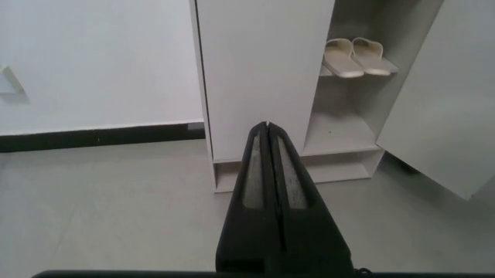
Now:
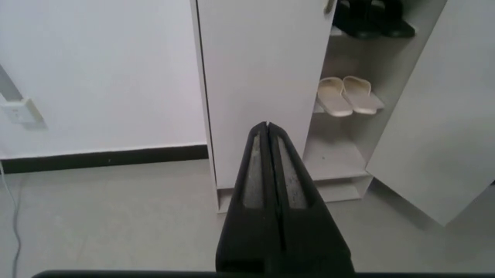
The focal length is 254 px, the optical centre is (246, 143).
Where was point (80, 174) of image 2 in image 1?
[67, 155]
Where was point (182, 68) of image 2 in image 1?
[176, 32]
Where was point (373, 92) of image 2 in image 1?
[384, 56]
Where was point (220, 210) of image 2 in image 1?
[217, 189]
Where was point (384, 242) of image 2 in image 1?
[397, 222]
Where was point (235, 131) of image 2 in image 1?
[233, 91]
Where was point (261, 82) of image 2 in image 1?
[262, 28]
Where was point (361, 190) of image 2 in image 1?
[370, 168]
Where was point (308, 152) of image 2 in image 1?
[312, 127]
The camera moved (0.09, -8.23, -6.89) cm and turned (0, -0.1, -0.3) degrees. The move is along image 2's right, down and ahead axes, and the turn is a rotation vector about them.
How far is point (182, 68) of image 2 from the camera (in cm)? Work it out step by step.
In image 1: (176, 32)
Lens distortion: small
Corrected for the turn = (176, 32) rotated by (0, 0.1, 0.3) degrees = (177, 32)
Disparity in y = 32 − 68 = -36 px
Pixels from centre = 32 − 143 = -111 px
Depth = (focal length × move down − pixels from centre × move ahead) ÷ disparity = (254 × (-8.23) − (-111) × (-6.89)) ÷ (-36) = (-2090.42 − 764.79) ÷ (-36) = -2855.21 ÷ (-36) = 79.3 cm
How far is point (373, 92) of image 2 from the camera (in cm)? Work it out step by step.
In image 1: (384, 56)
Lens distortion: small
Corrected for the turn = (384, 56) rotated by (0, 0.1, 0.3) degrees = (385, 57)
Disparity in y = 57 − 92 = -35 px
Pixels from centre = 57 − 143 = -86 px
Depth = (focal length × move down − pixels from centre × move ahead) ÷ disparity = (254 × (-8.23) − (-86) × (-6.89)) ÷ (-35) = (-2090.42 − 592.54) ÷ (-35) = -2682.96 ÷ (-35) = 76.7 cm
